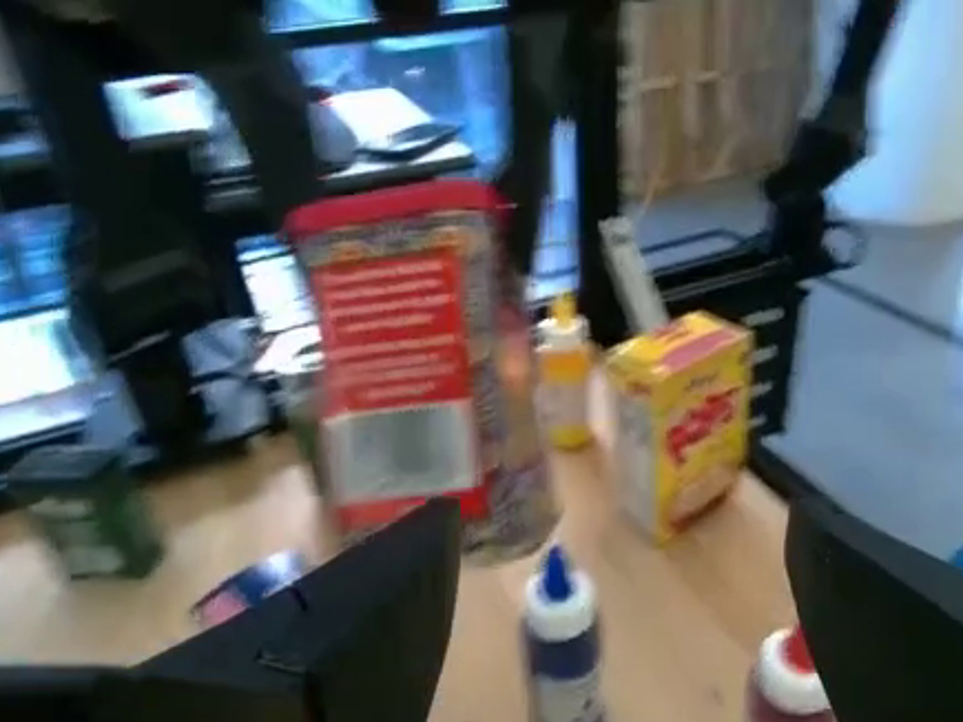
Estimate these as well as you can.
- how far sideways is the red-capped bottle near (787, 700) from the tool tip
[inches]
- It comes to 2.8 inches right.
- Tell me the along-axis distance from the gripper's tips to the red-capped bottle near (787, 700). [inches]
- 4.2 inches ahead.
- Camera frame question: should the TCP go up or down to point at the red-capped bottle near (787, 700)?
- It's down.
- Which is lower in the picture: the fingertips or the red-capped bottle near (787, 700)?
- The red-capped bottle near (787, 700) is lower in the picture.
